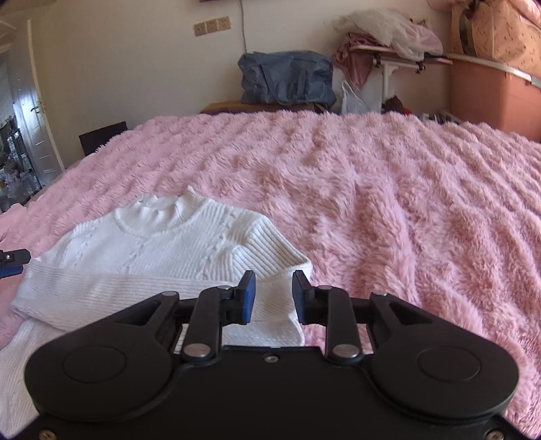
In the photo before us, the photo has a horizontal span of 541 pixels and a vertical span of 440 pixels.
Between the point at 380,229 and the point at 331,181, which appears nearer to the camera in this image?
the point at 380,229

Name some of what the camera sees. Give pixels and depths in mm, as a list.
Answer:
- fluffy pink blanket (388, 202): 267 mm
- white ribbed sweater (168, 246): 278 mm

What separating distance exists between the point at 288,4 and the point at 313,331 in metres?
1.576

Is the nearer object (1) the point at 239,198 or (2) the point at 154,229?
(2) the point at 154,229

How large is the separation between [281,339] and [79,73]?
2482 millimetres

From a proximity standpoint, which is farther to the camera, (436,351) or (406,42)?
(406,42)

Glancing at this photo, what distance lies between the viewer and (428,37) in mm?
727

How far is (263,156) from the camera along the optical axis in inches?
16.76

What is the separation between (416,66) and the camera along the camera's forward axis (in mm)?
963

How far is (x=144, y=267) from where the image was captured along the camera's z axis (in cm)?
25.2

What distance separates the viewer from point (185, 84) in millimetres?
1460

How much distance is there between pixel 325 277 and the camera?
0.709ft

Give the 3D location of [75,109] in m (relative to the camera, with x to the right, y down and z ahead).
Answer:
(-1.811, -0.998, 1.625)

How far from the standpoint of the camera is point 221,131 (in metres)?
0.628

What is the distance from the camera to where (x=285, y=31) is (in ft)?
3.833

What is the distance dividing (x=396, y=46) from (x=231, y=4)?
1.005 meters

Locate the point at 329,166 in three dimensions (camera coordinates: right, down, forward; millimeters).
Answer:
(86, -76, 361)

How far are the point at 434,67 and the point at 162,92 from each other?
1.776m
